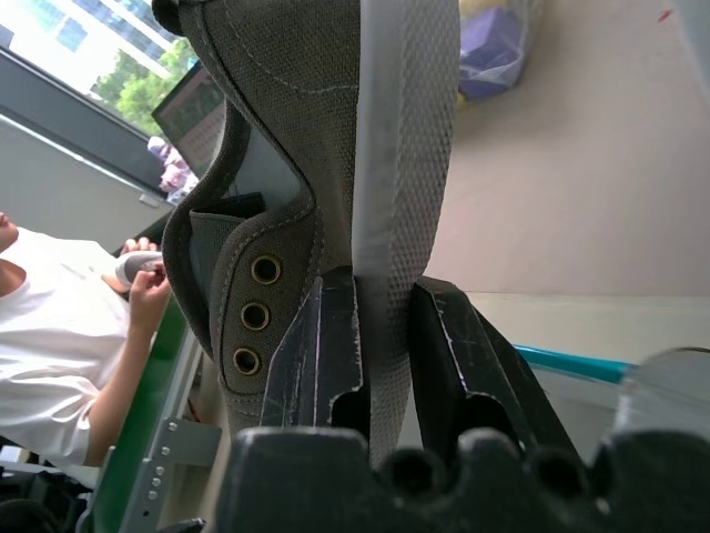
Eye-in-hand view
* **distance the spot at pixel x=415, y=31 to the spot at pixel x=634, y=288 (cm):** 19.2
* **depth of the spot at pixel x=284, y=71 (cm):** 10.6
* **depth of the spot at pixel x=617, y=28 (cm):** 29.4
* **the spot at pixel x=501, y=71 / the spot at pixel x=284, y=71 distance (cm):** 28.8
